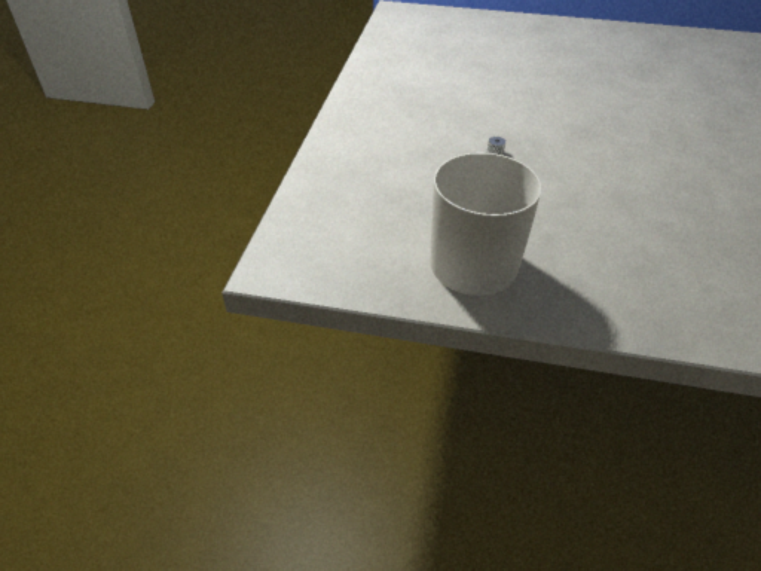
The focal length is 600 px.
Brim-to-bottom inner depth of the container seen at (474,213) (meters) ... 0.093
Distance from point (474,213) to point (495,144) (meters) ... 0.251
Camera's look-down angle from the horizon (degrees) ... 45
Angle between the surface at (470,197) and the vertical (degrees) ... 2
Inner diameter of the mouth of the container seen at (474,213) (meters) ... 0.090
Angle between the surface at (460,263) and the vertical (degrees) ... 3
